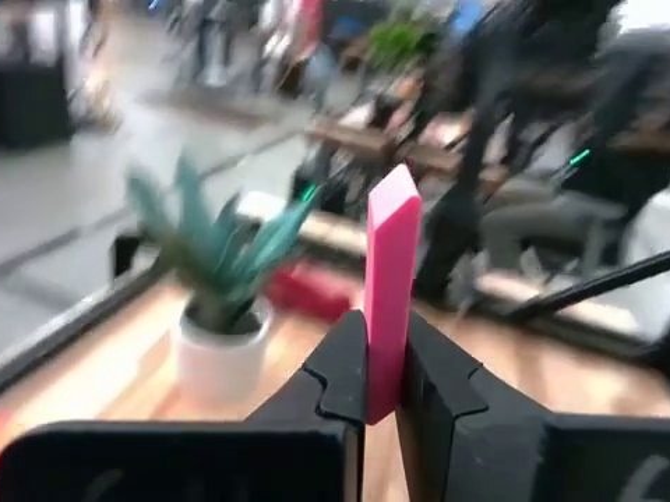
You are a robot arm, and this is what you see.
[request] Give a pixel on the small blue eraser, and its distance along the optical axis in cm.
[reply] Not in this picture.
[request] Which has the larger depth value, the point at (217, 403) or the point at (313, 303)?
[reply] point at (313, 303)
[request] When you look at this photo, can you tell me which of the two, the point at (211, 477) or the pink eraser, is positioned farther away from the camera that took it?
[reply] pink eraser
